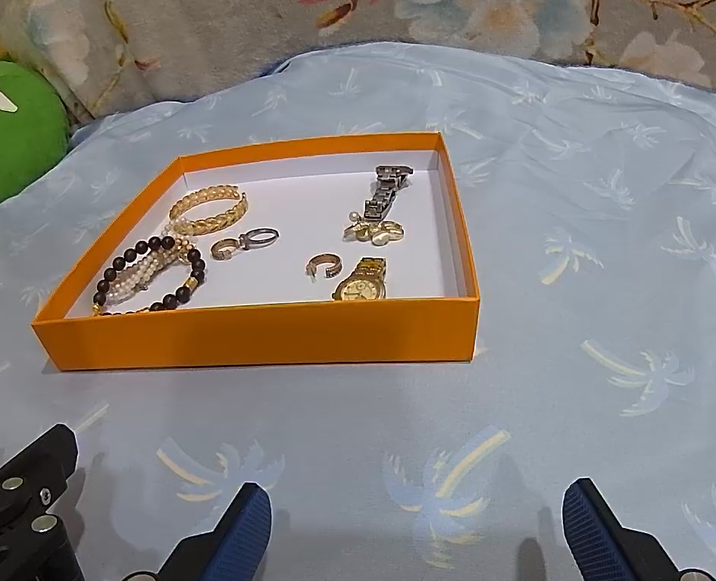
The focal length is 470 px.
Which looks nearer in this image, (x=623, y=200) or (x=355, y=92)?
(x=623, y=200)

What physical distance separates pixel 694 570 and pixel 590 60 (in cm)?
58.1

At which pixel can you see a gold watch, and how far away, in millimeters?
(363, 283), 213 millimeters

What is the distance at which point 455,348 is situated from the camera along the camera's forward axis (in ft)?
0.591

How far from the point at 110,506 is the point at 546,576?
0.152 meters

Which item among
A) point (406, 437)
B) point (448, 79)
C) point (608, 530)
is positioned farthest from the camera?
point (448, 79)

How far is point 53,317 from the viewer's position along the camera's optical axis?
0.205 m

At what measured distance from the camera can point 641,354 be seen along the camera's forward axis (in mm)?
178

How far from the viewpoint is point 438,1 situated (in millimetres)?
462

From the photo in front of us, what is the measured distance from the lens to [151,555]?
0.127 metres

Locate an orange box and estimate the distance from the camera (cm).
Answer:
(261, 340), 18.7 cm

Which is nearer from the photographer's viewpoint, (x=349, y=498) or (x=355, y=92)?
(x=349, y=498)

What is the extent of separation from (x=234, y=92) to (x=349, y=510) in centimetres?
52.4

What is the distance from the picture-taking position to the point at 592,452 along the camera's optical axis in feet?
0.467

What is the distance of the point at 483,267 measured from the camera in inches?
9.46

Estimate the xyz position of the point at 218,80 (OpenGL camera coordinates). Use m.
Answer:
(-0.189, 0.284, -0.565)

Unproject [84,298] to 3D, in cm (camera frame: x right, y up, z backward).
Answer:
(-15.4, 0.2, -23.3)

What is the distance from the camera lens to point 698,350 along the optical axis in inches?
6.91

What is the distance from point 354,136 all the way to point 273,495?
0.268 meters
